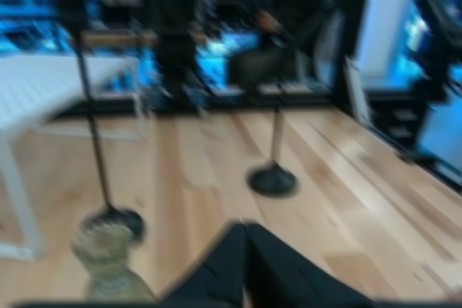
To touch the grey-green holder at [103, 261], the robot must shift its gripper 82mm left, 62mm down and 79mm forward.
